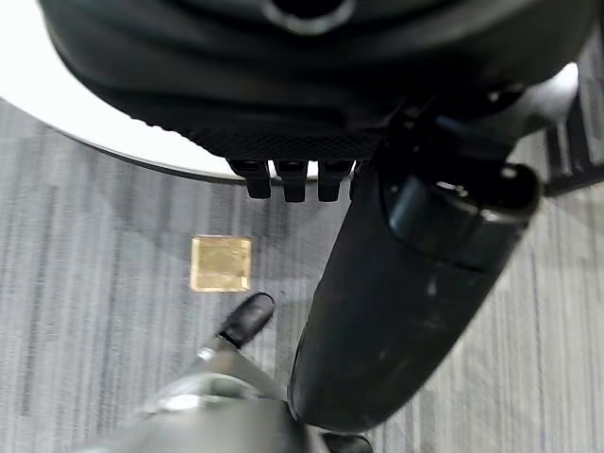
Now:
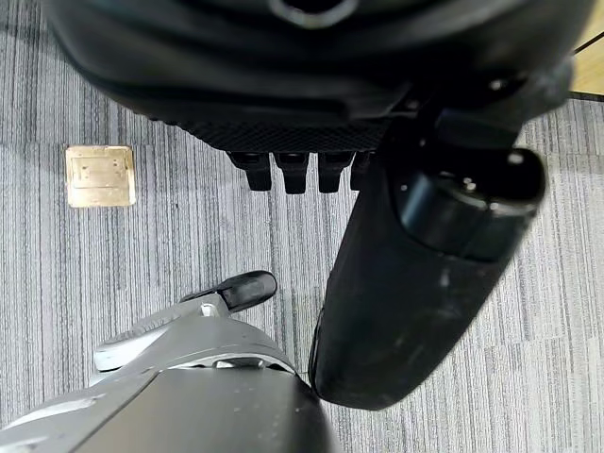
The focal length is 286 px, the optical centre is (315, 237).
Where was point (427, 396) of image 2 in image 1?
out of view
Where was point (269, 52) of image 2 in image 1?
on the gripper
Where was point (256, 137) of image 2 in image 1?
on the gripper
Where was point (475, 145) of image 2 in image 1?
on the gripper
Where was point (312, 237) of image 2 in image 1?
hidden
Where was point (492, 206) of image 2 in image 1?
on the gripper
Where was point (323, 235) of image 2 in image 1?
hidden
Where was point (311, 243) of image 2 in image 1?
hidden
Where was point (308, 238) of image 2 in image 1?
hidden
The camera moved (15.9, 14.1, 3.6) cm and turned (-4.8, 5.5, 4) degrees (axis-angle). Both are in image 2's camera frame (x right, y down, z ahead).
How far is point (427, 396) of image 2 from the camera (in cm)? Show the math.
In image 1: out of view, so can't triangulate
Depth by eye ≈ 65.7 cm
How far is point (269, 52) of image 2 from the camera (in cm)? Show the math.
In image 1: it moves with the camera, so can't triangulate
Depth by eye ≈ 4.3 cm
